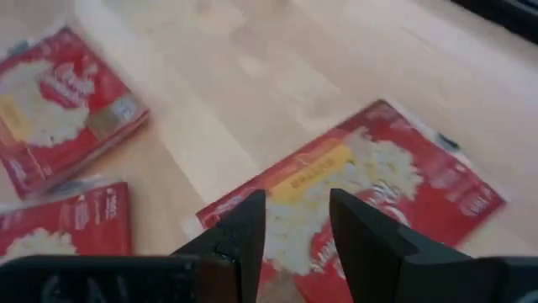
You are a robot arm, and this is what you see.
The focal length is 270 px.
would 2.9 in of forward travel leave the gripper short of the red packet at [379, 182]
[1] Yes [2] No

[2]

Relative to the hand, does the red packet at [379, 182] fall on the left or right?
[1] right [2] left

[1]

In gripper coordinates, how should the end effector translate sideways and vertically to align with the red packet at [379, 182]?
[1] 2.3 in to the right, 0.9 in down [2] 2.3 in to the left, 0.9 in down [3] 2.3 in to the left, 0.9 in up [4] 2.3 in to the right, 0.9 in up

[1]

